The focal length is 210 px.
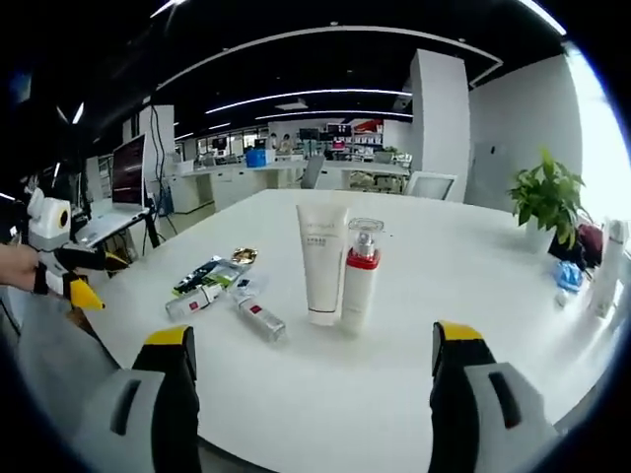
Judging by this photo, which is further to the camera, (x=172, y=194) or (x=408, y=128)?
(x=408, y=128)

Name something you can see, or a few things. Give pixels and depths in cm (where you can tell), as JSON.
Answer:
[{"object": "green sachet", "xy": [212, 273], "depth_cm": 42.0}, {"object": "clear bottle", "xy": [258, 319]}]

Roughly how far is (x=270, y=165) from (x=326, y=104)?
3559 millimetres

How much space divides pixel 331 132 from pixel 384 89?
5.909 feet

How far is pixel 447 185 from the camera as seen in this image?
1.14 meters

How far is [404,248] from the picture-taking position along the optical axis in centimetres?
50.9

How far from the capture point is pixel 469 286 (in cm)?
34.2

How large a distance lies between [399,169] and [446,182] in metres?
1.59

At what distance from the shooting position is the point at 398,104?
465.0 centimetres

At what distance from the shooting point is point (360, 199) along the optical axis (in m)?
0.97

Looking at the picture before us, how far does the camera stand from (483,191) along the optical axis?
2258 mm

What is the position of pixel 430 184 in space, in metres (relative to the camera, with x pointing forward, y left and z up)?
(1.099, -0.719, 0.317)

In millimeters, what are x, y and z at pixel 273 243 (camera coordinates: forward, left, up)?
(559, 107, -21)

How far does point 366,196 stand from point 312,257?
858 millimetres

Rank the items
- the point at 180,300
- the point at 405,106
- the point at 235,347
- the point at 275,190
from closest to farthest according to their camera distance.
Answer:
1. the point at 235,347
2. the point at 180,300
3. the point at 275,190
4. the point at 405,106

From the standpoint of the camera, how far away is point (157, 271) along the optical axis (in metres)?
0.42

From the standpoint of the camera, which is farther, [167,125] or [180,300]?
[167,125]

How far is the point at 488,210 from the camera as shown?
0.87m
